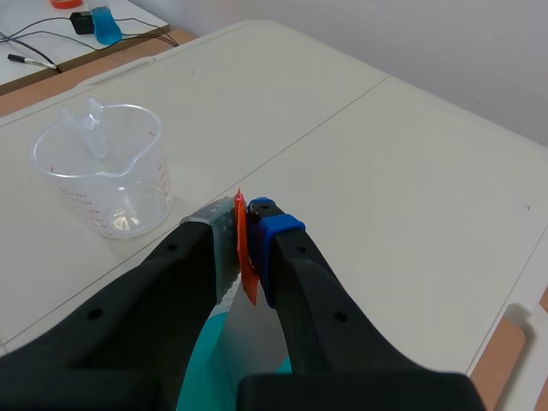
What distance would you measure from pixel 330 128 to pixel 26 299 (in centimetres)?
34.6

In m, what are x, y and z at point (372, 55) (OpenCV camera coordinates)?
(0.177, -0.282, 0.633)

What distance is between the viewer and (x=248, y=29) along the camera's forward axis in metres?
0.555

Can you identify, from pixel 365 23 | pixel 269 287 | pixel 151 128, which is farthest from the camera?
pixel 365 23

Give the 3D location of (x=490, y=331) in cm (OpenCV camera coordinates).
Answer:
(17.0, 10.4, 26.7)

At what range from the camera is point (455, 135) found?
16.17 inches

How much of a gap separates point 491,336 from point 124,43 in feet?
3.432

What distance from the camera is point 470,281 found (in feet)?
0.963

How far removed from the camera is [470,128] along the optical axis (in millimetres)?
421

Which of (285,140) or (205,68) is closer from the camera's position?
(285,140)

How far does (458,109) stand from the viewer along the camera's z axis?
1.462ft

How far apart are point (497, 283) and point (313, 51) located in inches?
15.99

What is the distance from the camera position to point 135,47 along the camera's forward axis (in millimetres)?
921

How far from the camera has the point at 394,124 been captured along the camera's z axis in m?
0.420

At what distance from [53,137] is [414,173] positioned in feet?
1.138

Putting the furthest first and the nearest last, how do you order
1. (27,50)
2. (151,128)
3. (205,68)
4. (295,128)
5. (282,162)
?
1. (27,50)
2. (205,68)
3. (295,128)
4. (282,162)
5. (151,128)

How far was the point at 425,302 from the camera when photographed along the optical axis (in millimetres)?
280

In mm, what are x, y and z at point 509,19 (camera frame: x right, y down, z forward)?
(321, -257, 461)

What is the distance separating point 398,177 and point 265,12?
580 mm

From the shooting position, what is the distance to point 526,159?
0.390 m

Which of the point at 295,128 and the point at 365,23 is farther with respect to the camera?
the point at 365,23

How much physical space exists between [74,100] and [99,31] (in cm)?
62.7

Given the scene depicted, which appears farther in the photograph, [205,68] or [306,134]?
[205,68]
